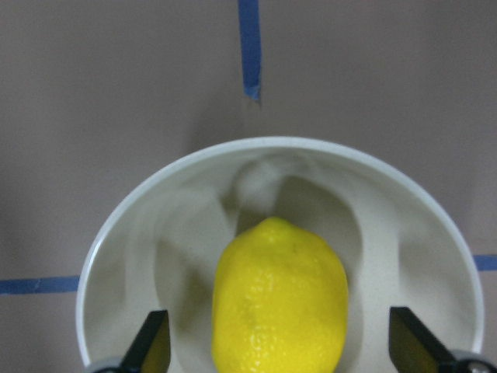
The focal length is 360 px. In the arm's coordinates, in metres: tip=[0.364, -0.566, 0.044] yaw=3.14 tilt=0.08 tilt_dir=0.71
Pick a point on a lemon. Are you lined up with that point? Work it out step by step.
Lemon: pixel (280, 303)
Going straight down, the gripper lands at: (276, 316)
Offset right in the picture ≈ 0.002 m
Offset up in the picture ≈ 0.012 m
Picture right, in the arm's axes = (cos(yaw), sin(yaw)) = (cos(3.14), sin(3.14)) = (-1.000, 0.002)
Picture up, in the arm's axes = (-sin(yaw), cos(yaw)) = (-0.002, -1.000)
Move = offset right × picture right + offset up × picture up = 0.002 × (-1.000, 0.002) + 0.012 × (-0.002, -1.000) = (-0.002, -0.012) m
Goal = tip + move = (0.364, -0.566) + (-0.002, -0.012) = (0.362, -0.578) m
Length of the move = √((-0.002)² + (-0.012)²) = 0.012 m
Lined up (within 0.02 m)? 0.012 < 0.02, so yes
